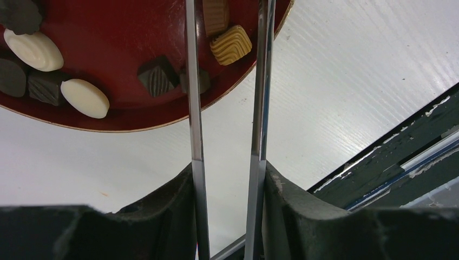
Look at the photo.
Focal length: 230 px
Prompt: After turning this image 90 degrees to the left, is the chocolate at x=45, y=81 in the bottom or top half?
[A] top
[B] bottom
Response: [B]

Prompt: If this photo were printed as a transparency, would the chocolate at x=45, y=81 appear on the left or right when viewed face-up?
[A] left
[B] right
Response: [A]

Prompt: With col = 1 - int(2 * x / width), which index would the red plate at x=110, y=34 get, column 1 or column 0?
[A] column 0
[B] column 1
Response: [B]

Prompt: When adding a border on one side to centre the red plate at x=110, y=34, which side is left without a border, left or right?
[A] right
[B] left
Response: [A]

